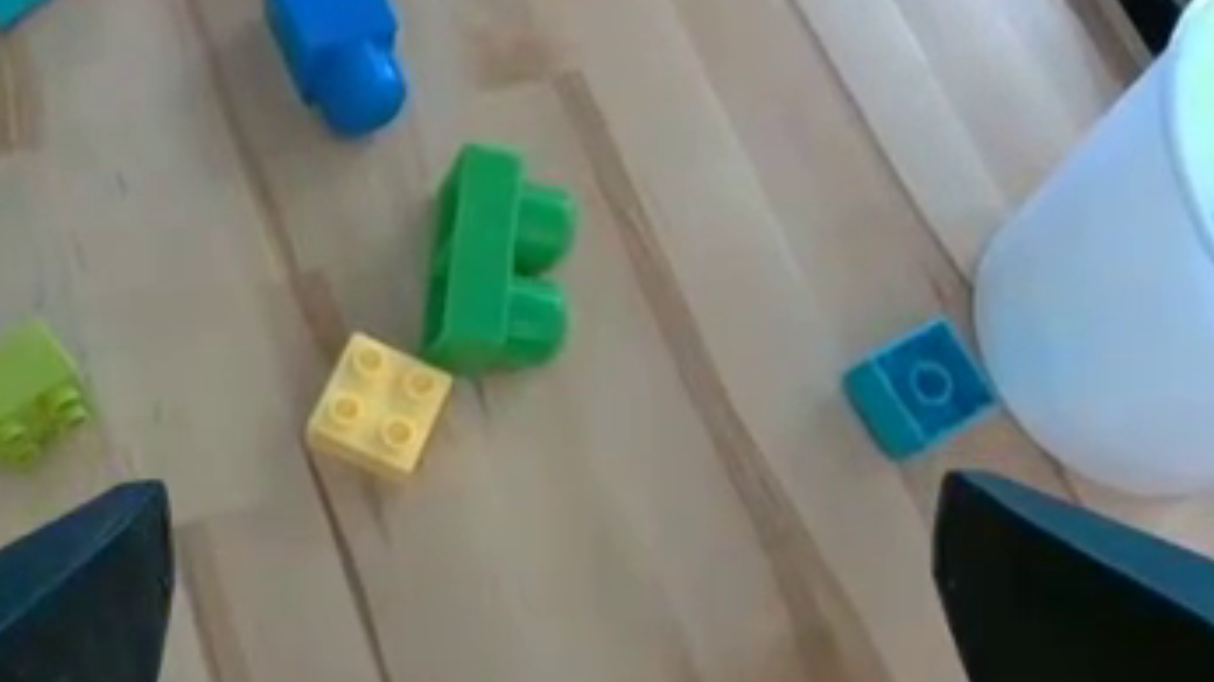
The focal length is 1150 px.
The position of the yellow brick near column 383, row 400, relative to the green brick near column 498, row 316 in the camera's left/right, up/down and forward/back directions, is 33mm to the left, 24mm down and 2mm back.
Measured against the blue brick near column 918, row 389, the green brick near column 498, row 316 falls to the left in the image.
